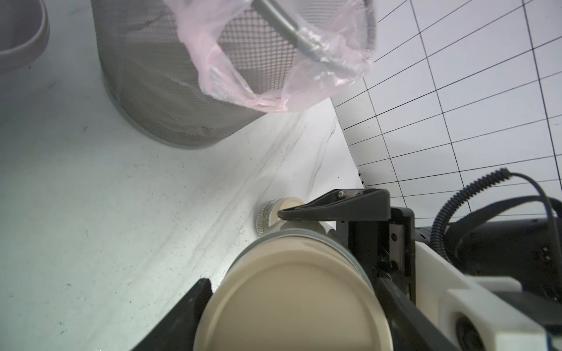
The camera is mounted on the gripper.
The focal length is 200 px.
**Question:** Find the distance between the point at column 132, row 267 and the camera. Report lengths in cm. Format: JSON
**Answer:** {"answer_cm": 24.1}

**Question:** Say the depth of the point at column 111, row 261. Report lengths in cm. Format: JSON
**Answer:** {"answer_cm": 22.9}

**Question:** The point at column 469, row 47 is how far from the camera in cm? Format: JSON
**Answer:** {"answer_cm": 45.2}

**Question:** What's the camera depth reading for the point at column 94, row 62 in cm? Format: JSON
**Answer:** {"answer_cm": 25.3}

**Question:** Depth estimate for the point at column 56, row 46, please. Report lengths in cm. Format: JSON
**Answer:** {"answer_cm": 23.2}

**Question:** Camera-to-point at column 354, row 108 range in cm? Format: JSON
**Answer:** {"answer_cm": 66.9}

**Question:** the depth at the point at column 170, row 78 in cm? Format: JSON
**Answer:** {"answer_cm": 16.8}

